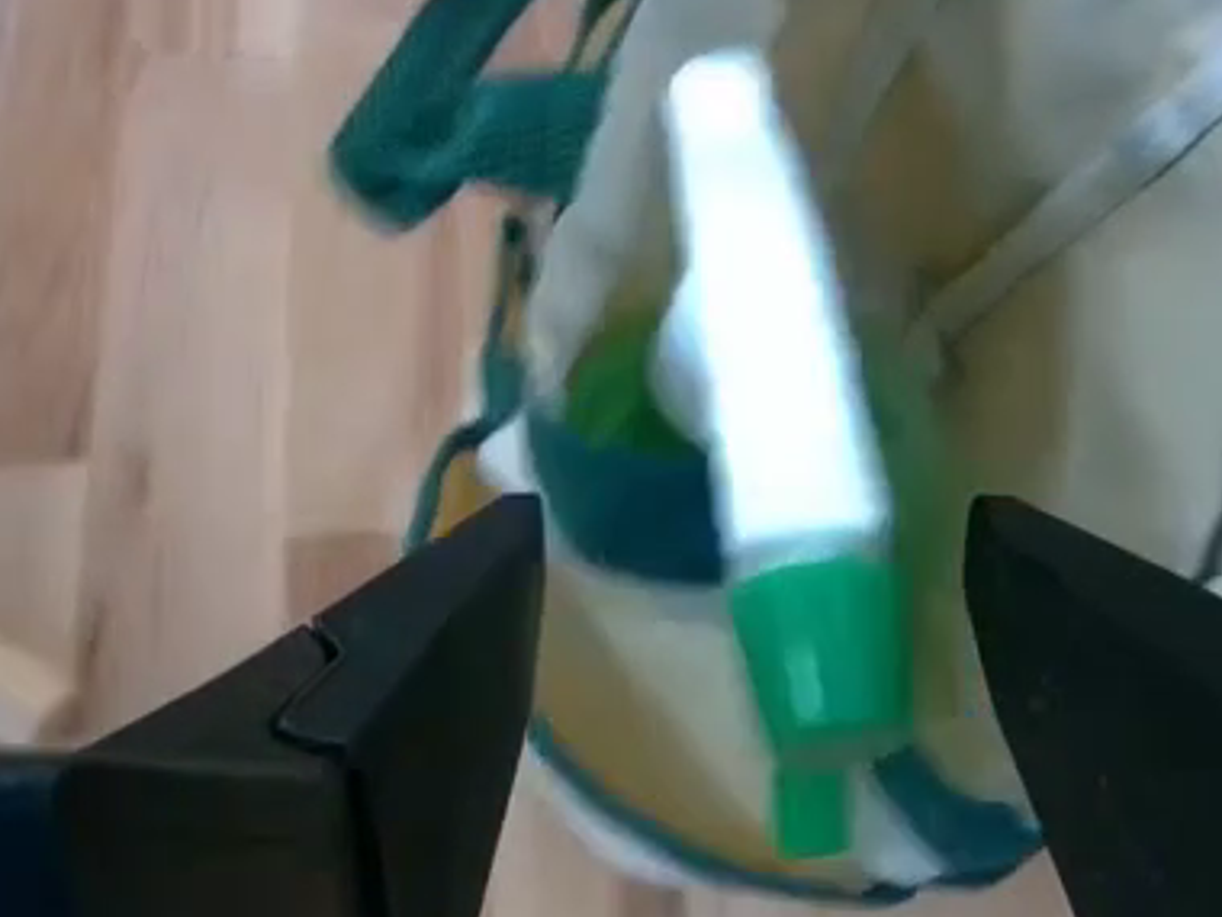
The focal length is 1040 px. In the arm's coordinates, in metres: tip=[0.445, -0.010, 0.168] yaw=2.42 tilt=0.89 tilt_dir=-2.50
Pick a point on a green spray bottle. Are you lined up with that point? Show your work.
Green spray bottle: pixel (760, 487)
Going straight down, the gripper lands at: (759, 562)
Gap right in the image ~ -0.003 m
Gap up in the image ~ 0.002 m
Image right, in the arm's axes = (cos(yaw), sin(yaw)) = (cos(2.42), sin(2.42)) = (-0.751, 0.661)
Image up, in the arm's axes = (-sin(yaw), cos(yaw)) = (-0.661, -0.751)
Move = gap right * image right + gap up * image up = -0.003 * (-0.751, 0.661) + 0.002 * (-0.661, -0.751) = (0.001, -0.003) m
Goal = tip + move = (0.445, -0.010) + (0.001, -0.003) = (0.446, -0.013) m
Distance to move = sqrt(0.001**2 + (-0.003)**2) = 0.003 m
Lined up (within 0.02 m)? 0.003 < 0.02, so yes
